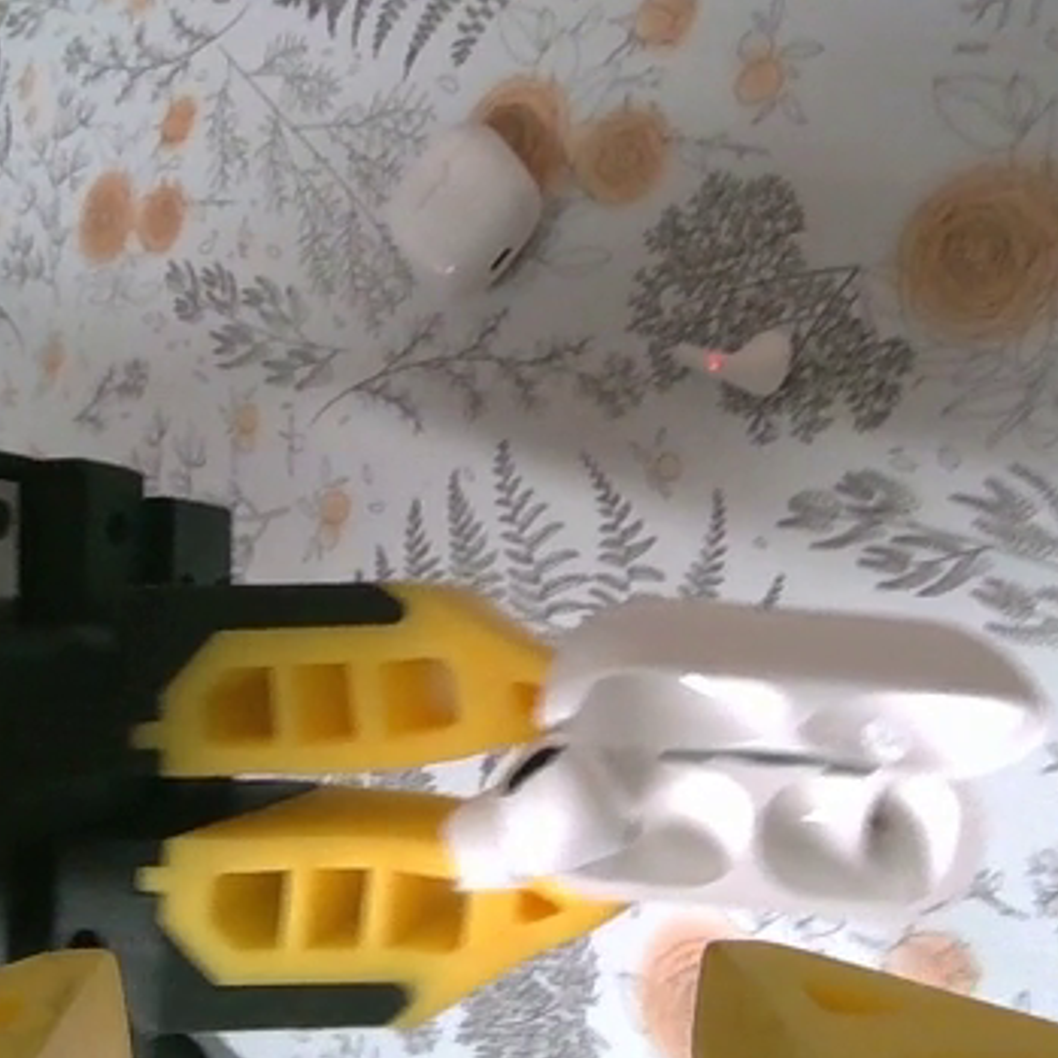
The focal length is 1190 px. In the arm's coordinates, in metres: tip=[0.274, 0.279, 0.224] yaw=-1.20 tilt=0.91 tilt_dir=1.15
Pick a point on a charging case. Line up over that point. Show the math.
Charging case: at (780, 792)
Where the gripper would land: (817, 891)
Offset right in the image ≈ -0.002 m
Offset up in the image ≈ 0.012 m
Image right, in the arm's axes = (cos(yaw), sin(yaw)) = (cos(-1.20), sin(-1.20)) = (0.362, -0.932)
Image up, in the arm's axes = (-sin(yaw), cos(yaw)) = (0.932, 0.362)
Move = offset right * image right + offset up * image up = -0.002 * (0.362, -0.932) + 0.012 * (0.932, 0.362) = (0.010, 0.006) m
Target = tip + move = (0.274, 0.279) + (0.010, 0.006) = (0.284, 0.285) m
Distance to move = sqrt(0.010^2 + 0.006^2) = 0.012 m
Lined up to begin with (within 0.02 m)? 0.012 < 0.02, so yes
